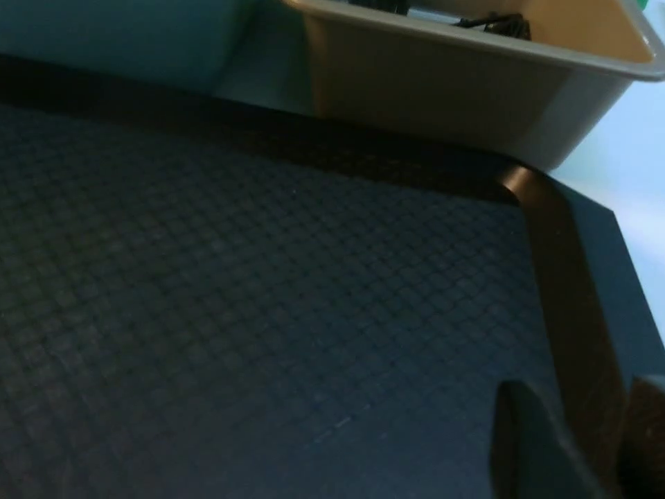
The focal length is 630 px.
The spot at (x=12, y=193) is at a depth of 0.315 m.
Comparing the spot at (x=520, y=101) with the spot at (x=256, y=468), the nearer to the camera is the spot at (x=256, y=468).
The Euclidean distance from the spot at (x=37, y=206) to the spot at (x=256, y=468) measures 0.175 m.
Of the spot at (x=338, y=429) and the spot at (x=37, y=206), the camera is closer to the spot at (x=338, y=429).
Between the spot at (x=397, y=367) and the spot at (x=37, y=61), the one that lies farther from the camera is the spot at (x=37, y=61).
